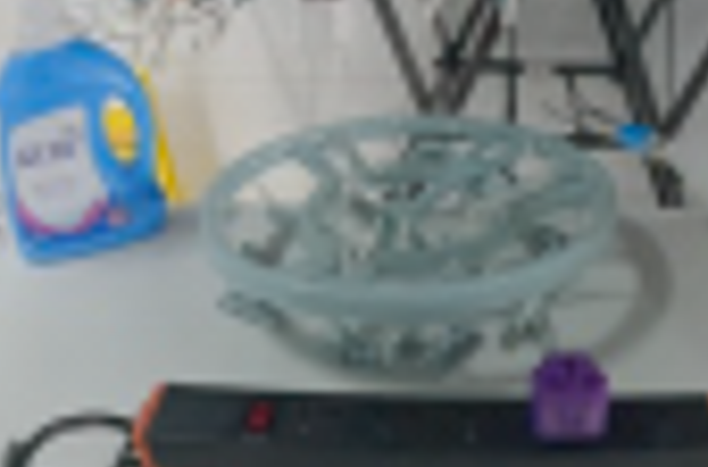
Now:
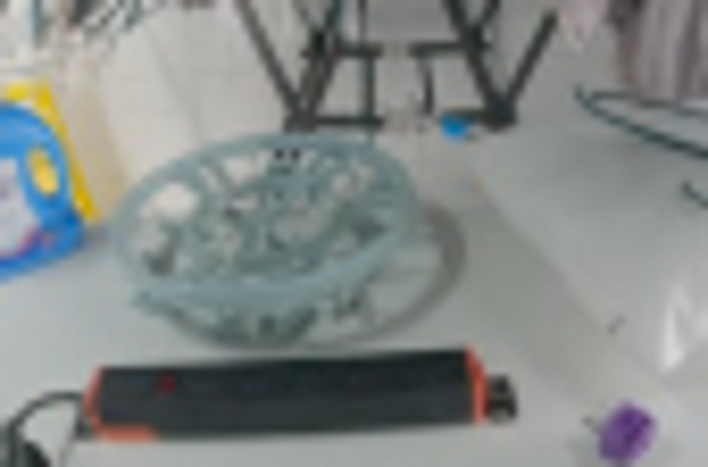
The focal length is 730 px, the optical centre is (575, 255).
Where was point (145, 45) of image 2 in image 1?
[257, 41]
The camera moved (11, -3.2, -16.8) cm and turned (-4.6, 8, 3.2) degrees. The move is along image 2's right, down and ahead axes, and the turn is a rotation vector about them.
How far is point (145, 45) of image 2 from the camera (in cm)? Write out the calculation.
Same point in image 1: (257, 41)
Lens distortion: too large to triangulate
Depth ≈ 160.9 cm
